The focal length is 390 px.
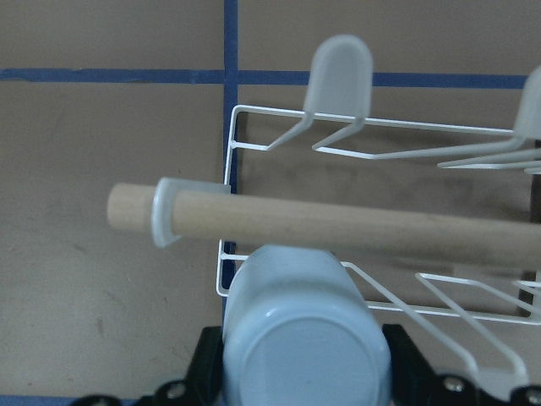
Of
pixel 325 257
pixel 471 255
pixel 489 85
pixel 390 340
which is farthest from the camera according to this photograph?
pixel 489 85

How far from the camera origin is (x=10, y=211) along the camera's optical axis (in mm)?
285

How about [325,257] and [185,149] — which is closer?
[325,257]

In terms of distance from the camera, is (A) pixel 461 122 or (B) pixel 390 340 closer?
(B) pixel 390 340

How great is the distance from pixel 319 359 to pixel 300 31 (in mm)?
230

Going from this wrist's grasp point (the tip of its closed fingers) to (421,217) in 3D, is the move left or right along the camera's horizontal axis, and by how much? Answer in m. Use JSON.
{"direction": "right", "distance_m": 0.030}

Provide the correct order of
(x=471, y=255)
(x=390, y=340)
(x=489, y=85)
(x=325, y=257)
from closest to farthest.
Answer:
(x=471, y=255) → (x=390, y=340) → (x=325, y=257) → (x=489, y=85)

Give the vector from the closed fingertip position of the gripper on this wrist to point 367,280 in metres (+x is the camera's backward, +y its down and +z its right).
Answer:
(-0.121, -0.002, 0.056)

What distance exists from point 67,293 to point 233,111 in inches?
7.04

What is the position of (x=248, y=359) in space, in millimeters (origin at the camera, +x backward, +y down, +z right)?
(-125, 50, -8)

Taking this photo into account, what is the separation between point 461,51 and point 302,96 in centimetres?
11.8

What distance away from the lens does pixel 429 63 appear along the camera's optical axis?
0.278 m

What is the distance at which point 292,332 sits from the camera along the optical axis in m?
0.125

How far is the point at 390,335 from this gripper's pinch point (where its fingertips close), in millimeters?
36

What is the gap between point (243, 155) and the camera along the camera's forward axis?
0.280 meters

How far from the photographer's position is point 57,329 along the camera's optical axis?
0.938 ft

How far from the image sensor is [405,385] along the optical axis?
12.9 cm

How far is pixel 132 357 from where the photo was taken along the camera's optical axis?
286 millimetres

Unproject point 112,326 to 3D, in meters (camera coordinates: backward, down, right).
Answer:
(-0.285, 0.089, -0.116)

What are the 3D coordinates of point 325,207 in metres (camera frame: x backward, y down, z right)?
(-0.110, 0.001, 0.015)

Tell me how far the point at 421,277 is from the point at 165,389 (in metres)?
0.220

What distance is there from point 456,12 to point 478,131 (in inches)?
3.39

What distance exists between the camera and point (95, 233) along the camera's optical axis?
284 mm

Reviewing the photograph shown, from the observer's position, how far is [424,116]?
279 mm

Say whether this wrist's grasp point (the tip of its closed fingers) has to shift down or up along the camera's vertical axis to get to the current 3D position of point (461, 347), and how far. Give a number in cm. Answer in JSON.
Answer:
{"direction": "down", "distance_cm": 4.6}

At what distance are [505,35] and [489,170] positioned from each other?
0.096m

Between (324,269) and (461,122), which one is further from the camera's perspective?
(461,122)
